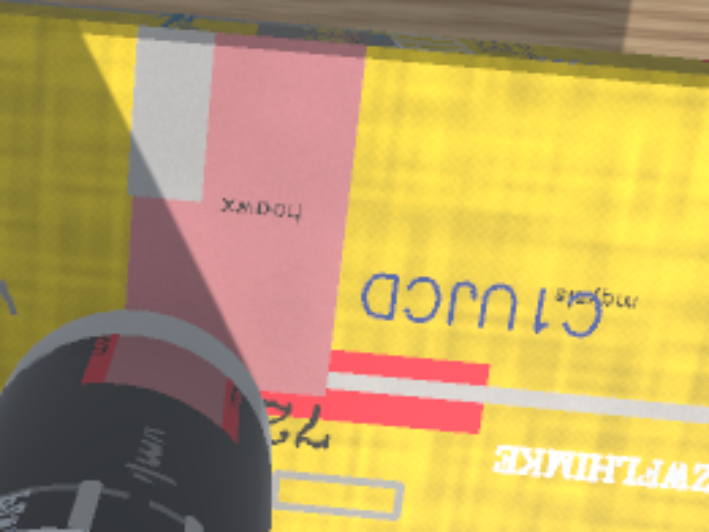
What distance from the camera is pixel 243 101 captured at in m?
0.253

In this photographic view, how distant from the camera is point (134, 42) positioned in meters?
0.249

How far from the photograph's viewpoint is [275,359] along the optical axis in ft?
0.872

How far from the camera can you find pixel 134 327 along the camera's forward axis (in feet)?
0.827

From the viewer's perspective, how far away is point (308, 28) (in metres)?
0.272
